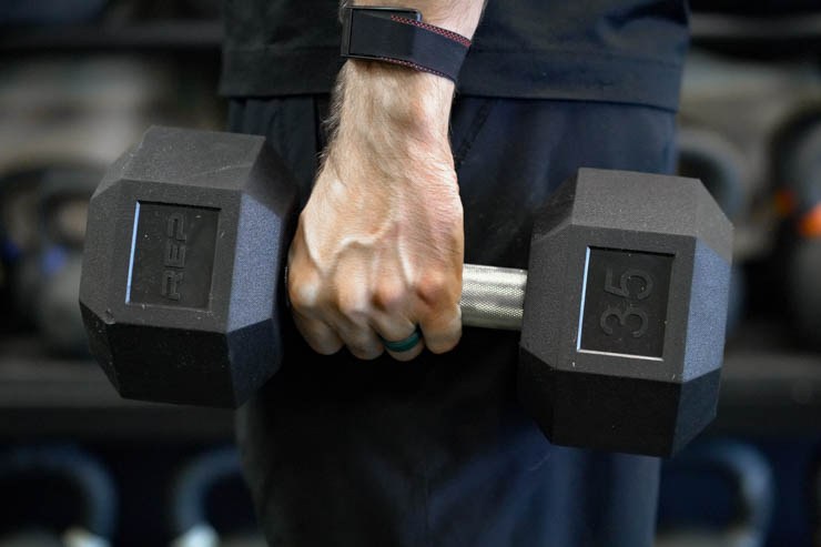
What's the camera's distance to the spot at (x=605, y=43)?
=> In this image, the depth of the spot at (x=605, y=43) is roughly 77.4 cm.
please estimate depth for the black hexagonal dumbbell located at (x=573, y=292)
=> The scene depth at the black hexagonal dumbbell located at (x=573, y=292) is 73.4 cm.
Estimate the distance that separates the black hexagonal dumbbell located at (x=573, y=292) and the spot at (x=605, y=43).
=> Measured point to point, the black hexagonal dumbbell located at (x=573, y=292) and the spot at (x=605, y=43) are 13.2 cm apart.
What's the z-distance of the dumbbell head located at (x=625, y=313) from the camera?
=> The dumbbell head located at (x=625, y=313) appears at a camera distance of 73.3 cm.
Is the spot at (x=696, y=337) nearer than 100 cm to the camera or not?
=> Yes.
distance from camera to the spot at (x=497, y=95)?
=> From the viewpoint of this photo, the spot at (x=497, y=95) is 76.7 cm away.
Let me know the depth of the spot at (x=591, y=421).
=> The scene depth at the spot at (x=591, y=421) is 74.3 cm.
